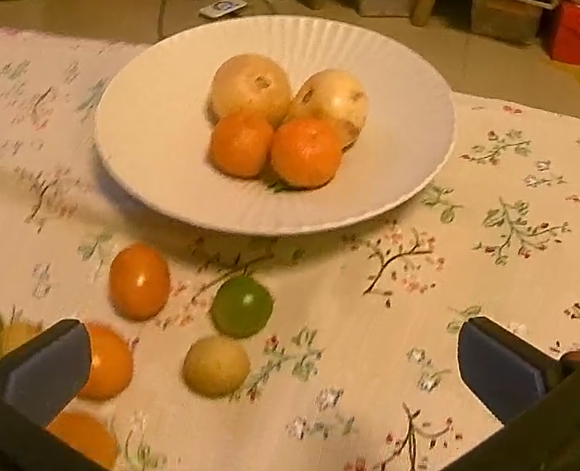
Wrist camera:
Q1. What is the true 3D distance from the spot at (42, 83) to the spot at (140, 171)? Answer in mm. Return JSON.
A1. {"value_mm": 186}

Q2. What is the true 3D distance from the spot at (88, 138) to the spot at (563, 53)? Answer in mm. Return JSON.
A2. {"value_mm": 995}

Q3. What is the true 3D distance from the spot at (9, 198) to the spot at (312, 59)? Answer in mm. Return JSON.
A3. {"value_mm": 222}

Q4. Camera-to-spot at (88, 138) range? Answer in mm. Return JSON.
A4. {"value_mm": 367}

